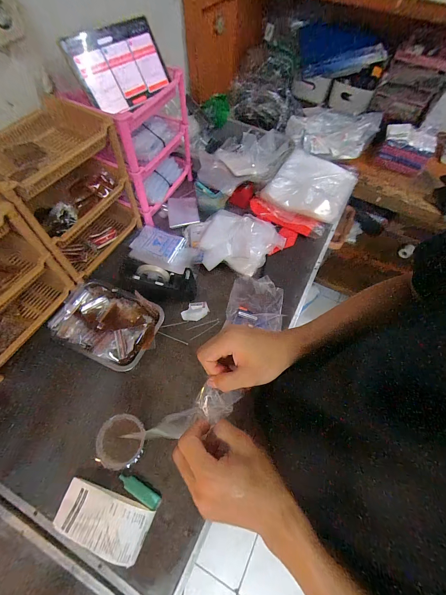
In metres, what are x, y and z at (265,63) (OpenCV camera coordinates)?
(0.181, -1.007, 1.114)

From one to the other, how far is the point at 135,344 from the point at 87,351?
4.57 inches

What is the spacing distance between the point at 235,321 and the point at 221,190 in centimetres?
47.1

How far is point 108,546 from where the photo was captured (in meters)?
0.45

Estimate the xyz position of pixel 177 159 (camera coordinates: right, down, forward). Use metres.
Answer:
(-0.167, -0.512, 0.958)

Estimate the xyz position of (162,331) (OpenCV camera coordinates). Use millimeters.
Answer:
(-163, 91, 692)

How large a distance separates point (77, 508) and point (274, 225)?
880 mm

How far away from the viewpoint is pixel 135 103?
27.47 inches

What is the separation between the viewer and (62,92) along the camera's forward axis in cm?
63.4

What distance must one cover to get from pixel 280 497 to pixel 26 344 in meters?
0.69

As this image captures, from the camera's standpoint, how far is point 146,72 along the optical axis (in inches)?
27.81

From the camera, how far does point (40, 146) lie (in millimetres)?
596

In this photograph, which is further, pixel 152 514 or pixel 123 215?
pixel 123 215

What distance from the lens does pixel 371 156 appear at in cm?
104.5

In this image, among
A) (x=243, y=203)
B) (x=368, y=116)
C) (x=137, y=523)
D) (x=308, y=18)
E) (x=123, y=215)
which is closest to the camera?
(x=137, y=523)

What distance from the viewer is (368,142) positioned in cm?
102.4

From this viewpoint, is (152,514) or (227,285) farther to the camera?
(227,285)

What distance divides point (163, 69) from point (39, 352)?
836 millimetres

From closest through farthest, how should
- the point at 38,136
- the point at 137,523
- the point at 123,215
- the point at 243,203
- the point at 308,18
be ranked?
1. the point at 137,523
2. the point at 38,136
3. the point at 123,215
4. the point at 243,203
5. the point at 308,18

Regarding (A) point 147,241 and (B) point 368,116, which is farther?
(B) point 368,116

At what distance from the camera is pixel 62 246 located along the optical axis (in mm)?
742

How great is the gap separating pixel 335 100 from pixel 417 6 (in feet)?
1.26

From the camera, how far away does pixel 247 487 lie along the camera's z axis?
0.26 metres
